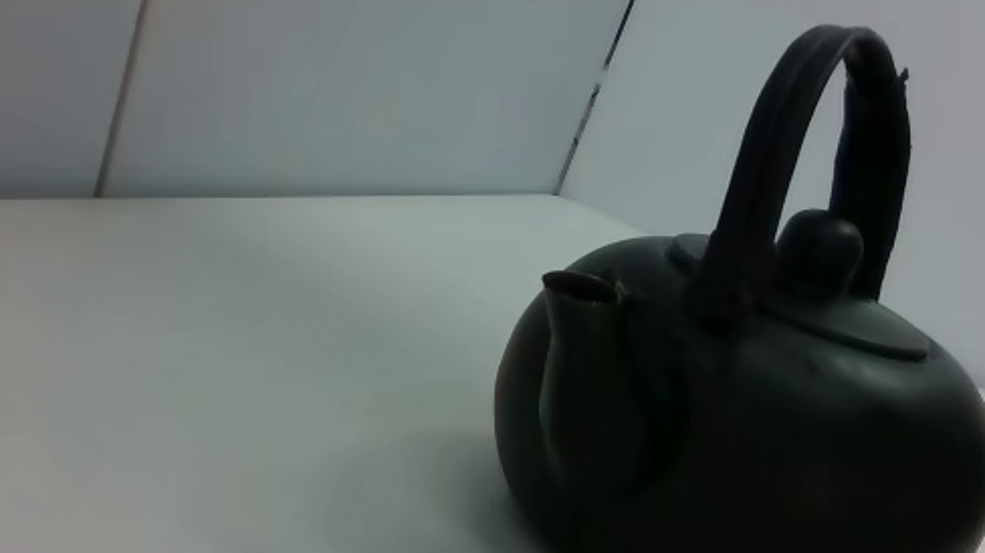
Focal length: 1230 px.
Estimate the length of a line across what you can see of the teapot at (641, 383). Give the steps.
Physical span ≈ 11.0 cm
Opposite edges: (494, 420), (904, 320)
Span in pixels = sqrt((904 - 494)^2 + (420 - 320)^2) = 422 px
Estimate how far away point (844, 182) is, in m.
0.354
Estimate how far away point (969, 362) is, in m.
0.710
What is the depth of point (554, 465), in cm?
30.8
